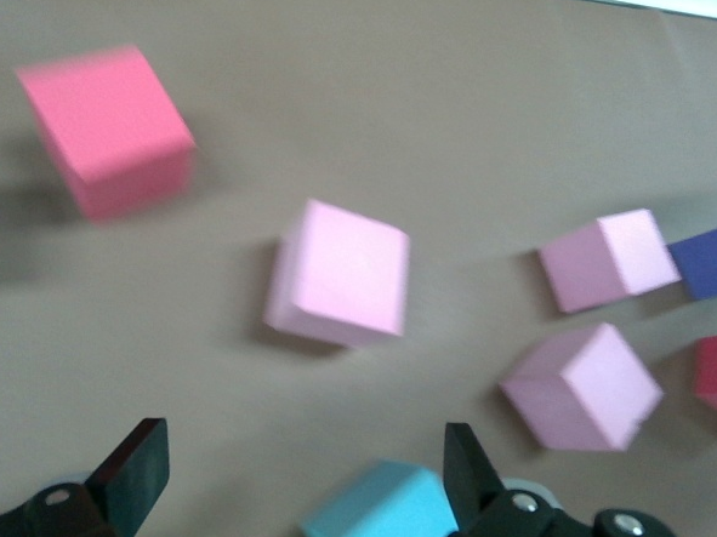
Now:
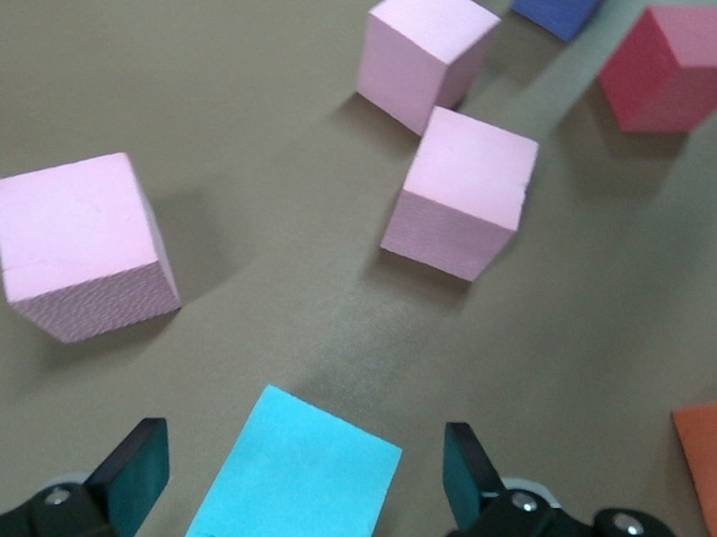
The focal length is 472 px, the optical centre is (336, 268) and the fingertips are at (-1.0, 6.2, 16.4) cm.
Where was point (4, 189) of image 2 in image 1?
[325, 216]
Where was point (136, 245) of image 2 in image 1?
[385, 312]
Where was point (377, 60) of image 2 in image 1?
[574, 246]
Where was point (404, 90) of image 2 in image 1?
[579, 280]
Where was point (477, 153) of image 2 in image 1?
[617, 376]
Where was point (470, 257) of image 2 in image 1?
[565, 438]
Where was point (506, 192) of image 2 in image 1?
[621, 417]
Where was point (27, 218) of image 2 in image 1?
[330, 248]
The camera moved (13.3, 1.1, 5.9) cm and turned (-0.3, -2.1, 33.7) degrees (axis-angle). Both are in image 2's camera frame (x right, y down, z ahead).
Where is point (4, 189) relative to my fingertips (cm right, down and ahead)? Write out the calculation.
Same point in image 1: (325, 216)
Lens distortion: small
Without the rotation = (325, 216) rotated by (0.3, 2.1, -33.7) degrees = (314, 224)
Parallax in x = 314 − 4 = 310 px
Pixels from centre = 314 − 336 = -22 px
Depth = (focal length × move right − pixels from centre × move ahead) ÷ parallax = (472 × 13.3 − (-22) × 5.9) ÷ 310 = (6277.6 − (-129.8)) ÷ 310 = 6407.4 ÷ 310 = 20.7 cm
Right of the camera = (x − centre x) × depth ÷ focal length = (4 − 336) × 20.7 ÷ 472 = -14.6 cm
Down from the camera = (y − centre y) × depth ÷ focal length = (189 − 268) × 20.7 ÷ 472 = -3.5 cm
Offset = (right, down, depth) − fingertips = (-14.6, -3.5, 20.7) − (-1.0, 6.2, 16.4) = (-13.6, -9.7, 4.3) cm
Between the fingers? no
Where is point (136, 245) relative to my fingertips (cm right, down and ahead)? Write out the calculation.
Same point in image 1: (385, 312)
Lens distortion: small
Without the rotation = (385, 312) rotated by (0.3, 2.1, -33.7) degrees = (417, 270)
Parallax in x = 417 − 136 = 281 px
Pixels from centre = 417 − 336 = 81 px
Depth = (focal length × move right − pixels from centre × move ahead) ÷ parallax = (472 × 13.3 − 81 × 5.9) ÷ 281 = (6277.6 − 477.9) ÷ 281 = 5799.7 ÷ 281 = 20.6 cm
Right of the camera = (x − centre x) × depth ÷ focal length = (136 − 336) × 20.6 ÷ 472 = -8.7 cm
Down from the camera = (y − centre y) × depth ÷ focal length = (245 − 268) × 20.6 ÷ 472 = -1.0 cm
Offset = (right, down, depth) − fingertips = (-8.7, -1.0, 20.6) − (-1.0, 6.2, 16.4) = (-7.7, -7.2, 4.2) cm
Between the fingers? no
